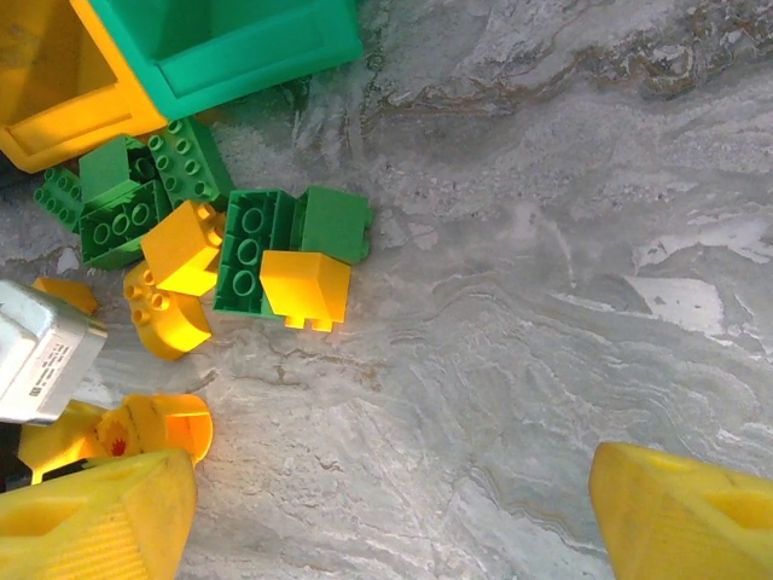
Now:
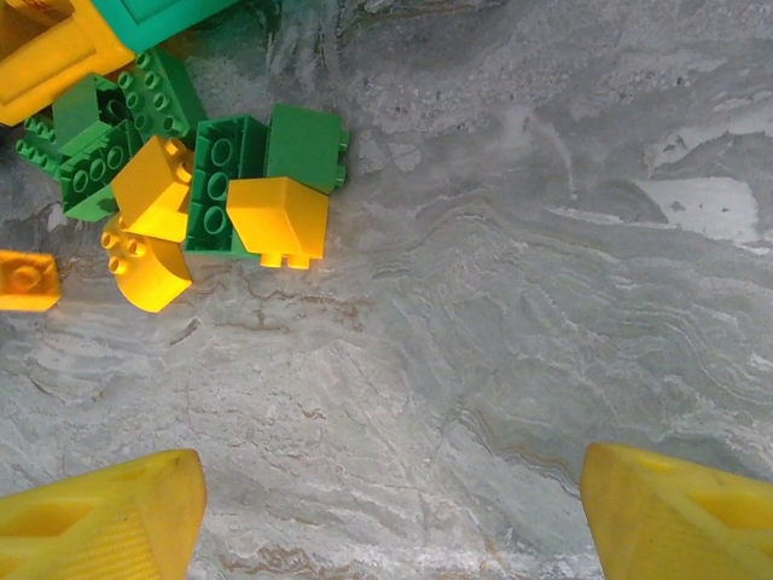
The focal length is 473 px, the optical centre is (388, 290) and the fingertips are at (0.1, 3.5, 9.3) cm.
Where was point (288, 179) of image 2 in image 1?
[321, 255]
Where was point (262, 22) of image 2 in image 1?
[290, 100]
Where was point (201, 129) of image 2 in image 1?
[232, 198]
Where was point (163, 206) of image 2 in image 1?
[193, 266]
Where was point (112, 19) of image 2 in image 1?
[153, 91]
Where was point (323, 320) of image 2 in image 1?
[342, 379]
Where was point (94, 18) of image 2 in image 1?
[136, 89]
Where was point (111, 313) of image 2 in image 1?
[123, 359]
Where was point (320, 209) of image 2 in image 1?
[344, 278]
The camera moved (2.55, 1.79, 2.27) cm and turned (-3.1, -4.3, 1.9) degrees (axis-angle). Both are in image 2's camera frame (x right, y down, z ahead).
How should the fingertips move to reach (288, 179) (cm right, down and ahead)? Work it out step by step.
In image 1: (321, 255)
Lens distortion: small
Corrected for the turn = (321, 255) rotated by (3.1, 4.3, -1.9) degrees = (355, 231)
Parallax in x = 355 − 288 = 67 px
Pixels from centre = 355 − 388 = -33 px
Depth = (focal length × move right − pixels from centre × move ahead) / parallax = (473 × 2.55 − (-33) × 2.27) / 67 = (1206.15 − (-74.91)) / 67 = 1281.06 / 67 = 19.1 cm
Right of the camera = (x − centre x) × depth / focal length = (288 − 388) × 19.1 / 473 = -4.0 cm
Down from the camera = (y − centre y) × depth / focal length = (179 − 290) × 19.1 / 473 = -4.5 cm
Offset = (right, down, depth) − fingertips = (-4.0, -4.5, 19.1) − (0.1, 3.5, 9.3) = (-4.1, -8.0, 9.8) cm
Would the fingertips close on that exact spot? no
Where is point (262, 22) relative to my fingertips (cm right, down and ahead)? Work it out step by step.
In image 1: (290, 100)
Lens distortion: small
Corrected for the turn = (290, 100) rotated by (3.1, 4.3, -1.9) degrees = (318, 75)
Parallax in x = 318 − 262 = 56 px
Pixels from centre = 318 − 388 = -70 px
Depth = (focal length × move right − pixels from centre × move ahead) / parallax = (473 × 2.55 − (-70) × 2.27) / 56 = (1206.15 − (-158.9)) / 56 = 1365.05 / 56 = 24.4 cm
Right of the camera ≈ -6.6 cm
Down from the camera ≈ -14.0 cm
Offset = (right, down, depth) − fingertips = (-6.6, -14.0, 24.4) − (0.1, 3.5, 9.3) = (-6.7, -17.5, 15.1) cm
Would the fingertips close on that exact spot? no
